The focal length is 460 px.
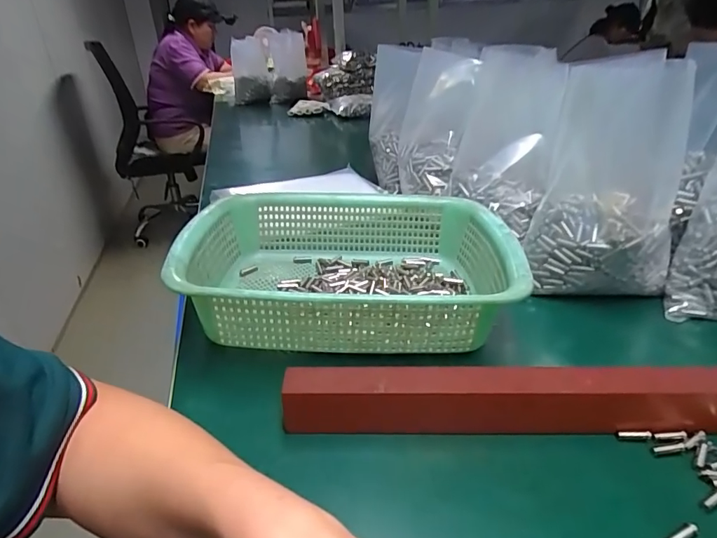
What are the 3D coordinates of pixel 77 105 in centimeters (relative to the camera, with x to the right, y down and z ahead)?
(-123.5, -71.7, 199.7)

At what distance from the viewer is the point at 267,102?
1612 mm

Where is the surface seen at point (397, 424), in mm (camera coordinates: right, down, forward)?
(26, 107, 318)

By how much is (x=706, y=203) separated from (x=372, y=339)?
34.9 centimetres

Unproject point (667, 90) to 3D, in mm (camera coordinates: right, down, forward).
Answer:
(286, -165, 435)

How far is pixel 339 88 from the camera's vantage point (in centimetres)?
150.5

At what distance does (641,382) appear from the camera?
30.9cm

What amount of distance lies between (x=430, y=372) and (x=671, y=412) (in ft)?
0.528

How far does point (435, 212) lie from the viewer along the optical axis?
52.6 centimetres

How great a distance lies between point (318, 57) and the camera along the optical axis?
180.5cm

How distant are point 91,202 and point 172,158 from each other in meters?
0.432

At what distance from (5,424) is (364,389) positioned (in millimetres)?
197

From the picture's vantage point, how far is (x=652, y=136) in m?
0.456

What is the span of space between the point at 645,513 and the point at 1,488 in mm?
342

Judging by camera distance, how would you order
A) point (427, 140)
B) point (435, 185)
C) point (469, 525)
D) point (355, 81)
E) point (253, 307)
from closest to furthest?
1. point (469, 525)
2. point (253, 307)
3. point (435, 185)
4. point (427, 140)
5. point (355, 81)

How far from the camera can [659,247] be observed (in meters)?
0.438

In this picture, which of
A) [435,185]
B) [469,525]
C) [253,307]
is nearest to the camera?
[469,525]

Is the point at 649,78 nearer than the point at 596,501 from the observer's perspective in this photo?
No

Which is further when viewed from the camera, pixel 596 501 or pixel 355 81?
pixel 355 81

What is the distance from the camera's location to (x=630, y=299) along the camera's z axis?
46.9 centimetres

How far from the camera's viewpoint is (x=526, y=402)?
30.7 centimetres

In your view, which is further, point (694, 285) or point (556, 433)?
point (694, 285)

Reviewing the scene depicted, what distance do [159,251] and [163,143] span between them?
0.549 metres
